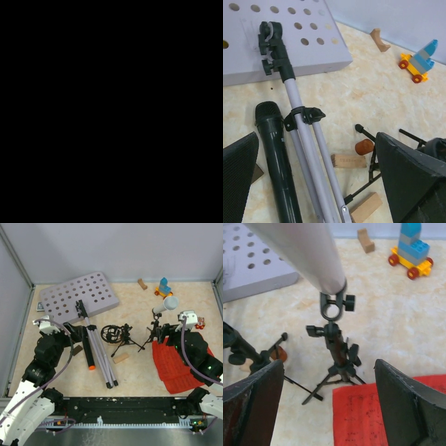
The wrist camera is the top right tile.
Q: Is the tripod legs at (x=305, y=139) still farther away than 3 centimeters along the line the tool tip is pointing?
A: yes
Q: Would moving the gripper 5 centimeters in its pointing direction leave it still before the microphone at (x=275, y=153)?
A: yes
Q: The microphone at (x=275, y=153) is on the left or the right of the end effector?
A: left
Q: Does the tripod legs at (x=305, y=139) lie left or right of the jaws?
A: left
